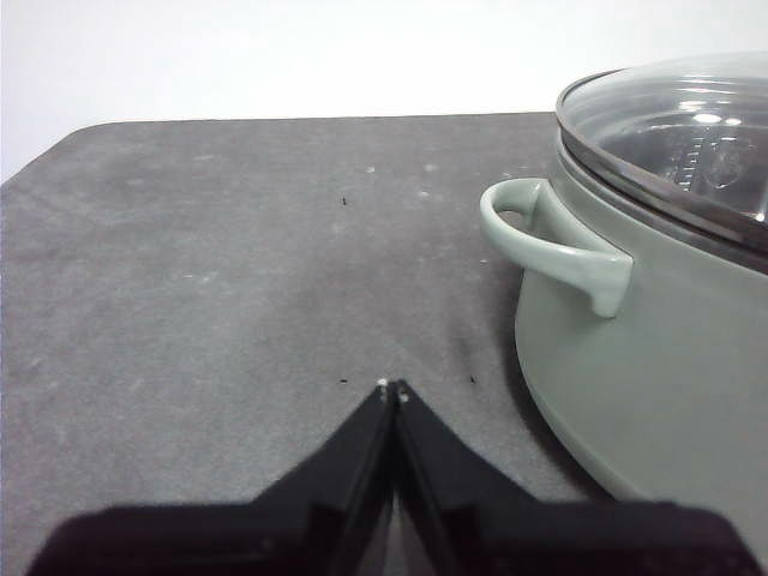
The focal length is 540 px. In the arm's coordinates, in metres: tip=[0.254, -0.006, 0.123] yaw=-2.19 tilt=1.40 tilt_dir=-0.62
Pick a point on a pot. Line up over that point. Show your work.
Pot: pixel (641, 245)
Going straight down, the gripper lands: below the picture
Offset right in the picture ~ 0.081 m
Offset up in the picture ~ 0.059 m
Picture right, in the arm's axes = (cos(yaw), sin(yaw)) = (cos(-2.19), sin(-2.19)) = (-0.580, -0.814)
Picture up, in the arm's axes = (-sin(yaw), cos(yaw)) = (0.814, -0.580)
Move = offset right * picture right + offset up * picture up = 0.081 * (-0.580, -0.814) + 0.059 * (0.814, -0.580) = (0.001, -0.100) m
Goal = tip + move = (0.254, -0.006) + (0.001, -0.100) = (0.255, -0.106) m
Distance to move = sqrt(0.001**2 + (-0.100)**2) = 0.100 m
Lined up before moving (within 0.02 m)? 0.100 >= 0.02, so no
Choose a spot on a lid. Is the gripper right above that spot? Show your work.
Lid: pixel (673, 131)
Going straight down, the gripper lands: below the picture
Offset right in the picture ~ 0.153 m
Offset up in the picture ~ 0.199 m
Picture right, in the arm's axes = (cos(yaw), sin(yaw)) = (cos(-2.19), sin(-2.19)) = (-0.580, -0.814)
Picture up, in the arm's axes = (-sin(yaw), cos(yaw)) = (0.814, -0.580)
Move = offset right * picture right + offset up * picture up = 0.153 * (-0.580, -0.814) + 0.199 * (0.814, -0.580) = (0.073, -0.240) m
Goal = tip + move = (0.254, -0.006) + (0.073, -0.240) = (0.327, -0.246) m
Distance to move = sqrt(0.073**2 + (-0.240)**2) = 0.251 m
Lined up (within 0.02 m)? 0.251 >= 0.02, so no
